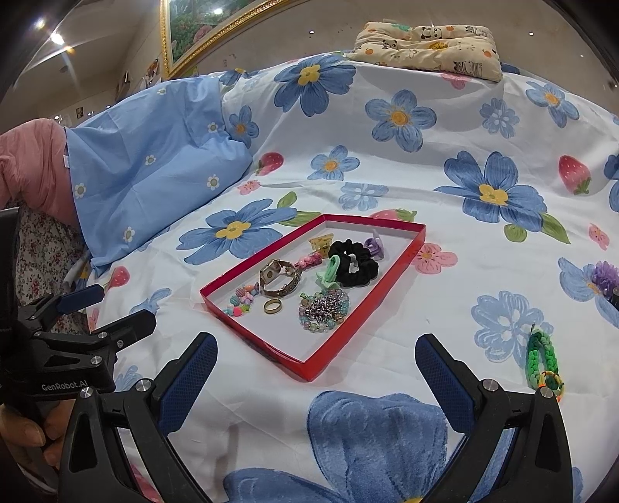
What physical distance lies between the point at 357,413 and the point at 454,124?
0.627 meters

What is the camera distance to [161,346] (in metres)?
0.203

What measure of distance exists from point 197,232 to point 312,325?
17.13 inches

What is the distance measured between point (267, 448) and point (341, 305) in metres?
0.168

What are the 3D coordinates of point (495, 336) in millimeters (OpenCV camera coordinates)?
(184, 72, 183)

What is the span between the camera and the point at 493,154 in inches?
16.22

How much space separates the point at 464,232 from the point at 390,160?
305 millimetres

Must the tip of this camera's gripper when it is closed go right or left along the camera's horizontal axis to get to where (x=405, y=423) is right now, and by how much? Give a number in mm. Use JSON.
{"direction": "right", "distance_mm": 59}

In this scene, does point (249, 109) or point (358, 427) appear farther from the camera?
point (249, 109)

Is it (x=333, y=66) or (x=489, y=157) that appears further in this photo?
(x=333, y=66)

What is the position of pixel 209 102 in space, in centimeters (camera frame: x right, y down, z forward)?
(-42.4, -65.8, 72.7)

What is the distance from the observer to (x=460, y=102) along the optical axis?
0.402m

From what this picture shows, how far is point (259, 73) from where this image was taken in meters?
0.695

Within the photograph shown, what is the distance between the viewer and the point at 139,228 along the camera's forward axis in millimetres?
531

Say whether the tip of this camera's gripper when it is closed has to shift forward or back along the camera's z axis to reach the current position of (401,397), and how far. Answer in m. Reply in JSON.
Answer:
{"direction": "forward", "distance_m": 0.024}

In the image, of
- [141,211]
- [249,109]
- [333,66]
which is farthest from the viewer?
[249,109]

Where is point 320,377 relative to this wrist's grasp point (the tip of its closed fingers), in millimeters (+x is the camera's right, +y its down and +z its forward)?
(5, 60, 60)

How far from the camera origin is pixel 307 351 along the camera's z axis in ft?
0.722

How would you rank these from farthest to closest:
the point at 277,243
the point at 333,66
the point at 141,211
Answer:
the point at 141,211 → the point at 333,66 → the point at 277,243

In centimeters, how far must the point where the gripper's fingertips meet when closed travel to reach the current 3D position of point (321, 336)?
11.0

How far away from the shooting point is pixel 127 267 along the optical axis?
1.471 feet

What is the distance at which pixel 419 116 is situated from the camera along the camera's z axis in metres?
0.469

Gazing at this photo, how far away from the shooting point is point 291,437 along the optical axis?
134 mm

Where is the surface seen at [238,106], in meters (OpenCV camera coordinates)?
(-0.282, -0.590, 0.710)

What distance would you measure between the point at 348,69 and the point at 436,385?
705 millimetres

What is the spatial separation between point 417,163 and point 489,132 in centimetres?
22.4

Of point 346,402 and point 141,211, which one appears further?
point 141,211
